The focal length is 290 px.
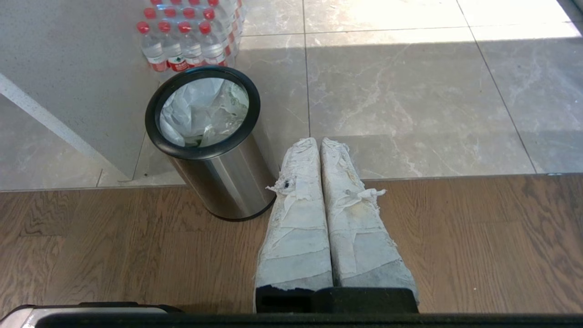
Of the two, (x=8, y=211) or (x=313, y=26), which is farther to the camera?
(x=313, y=26)

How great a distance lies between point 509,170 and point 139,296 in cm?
101.8

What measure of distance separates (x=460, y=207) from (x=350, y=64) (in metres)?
0.58

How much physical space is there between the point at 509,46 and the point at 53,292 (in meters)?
1.58

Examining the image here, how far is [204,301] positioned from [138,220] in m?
0.29

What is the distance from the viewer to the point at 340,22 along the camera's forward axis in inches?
44.48

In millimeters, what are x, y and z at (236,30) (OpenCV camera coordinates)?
(-205, -477, 1041)

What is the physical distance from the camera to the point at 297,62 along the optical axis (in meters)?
1.04

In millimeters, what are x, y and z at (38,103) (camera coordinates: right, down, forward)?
(-476, -114, 540)

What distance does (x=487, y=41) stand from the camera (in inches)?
41.49

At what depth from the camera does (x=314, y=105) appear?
94.2cm

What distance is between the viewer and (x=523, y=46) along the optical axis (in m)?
1.04

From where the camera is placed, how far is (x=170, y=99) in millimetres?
551

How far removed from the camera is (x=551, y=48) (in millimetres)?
1025

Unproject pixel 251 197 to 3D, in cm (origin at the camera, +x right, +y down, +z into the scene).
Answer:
(-9.6, 7.6, 67.1)

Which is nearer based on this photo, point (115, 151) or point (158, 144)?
point (158, 144)

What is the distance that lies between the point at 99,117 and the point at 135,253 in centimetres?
34.8

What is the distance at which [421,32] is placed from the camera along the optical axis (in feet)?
3.57

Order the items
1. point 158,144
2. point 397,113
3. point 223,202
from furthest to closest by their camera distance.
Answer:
point 397,113 → point 223,202 → point 158,144

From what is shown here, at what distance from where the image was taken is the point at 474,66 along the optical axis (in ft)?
3.27

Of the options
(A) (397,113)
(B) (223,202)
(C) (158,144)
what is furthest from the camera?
(A) (397,113)

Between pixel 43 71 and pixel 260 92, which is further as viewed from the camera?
pixel 260 92

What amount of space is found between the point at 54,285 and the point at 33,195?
0.28m
